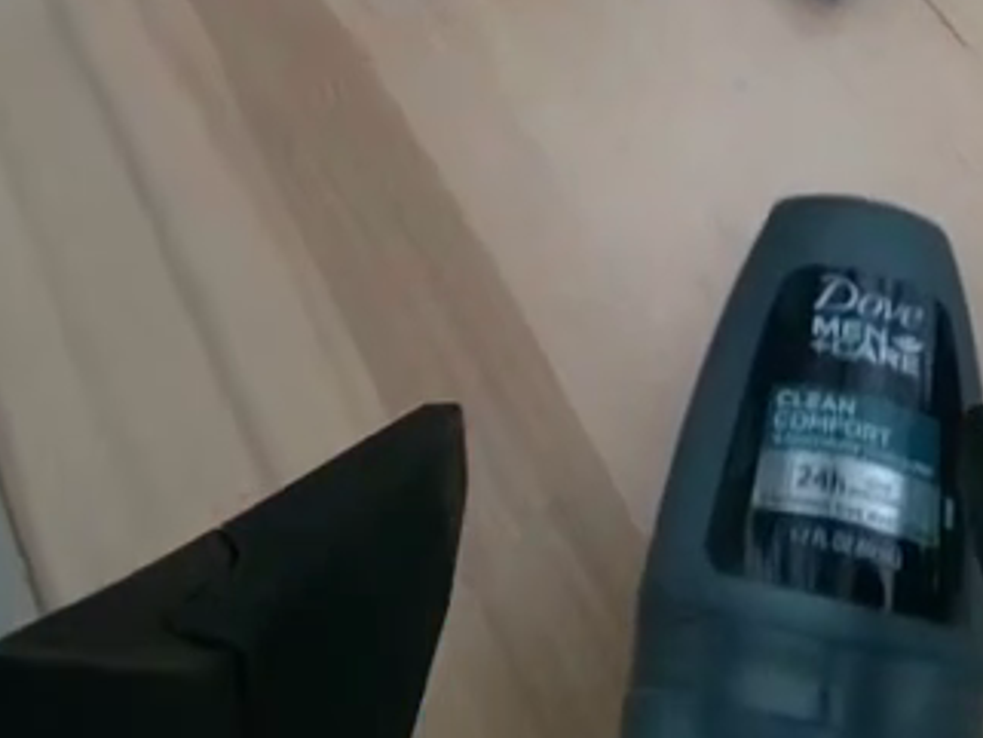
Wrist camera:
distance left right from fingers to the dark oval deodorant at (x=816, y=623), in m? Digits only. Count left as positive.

-0.012

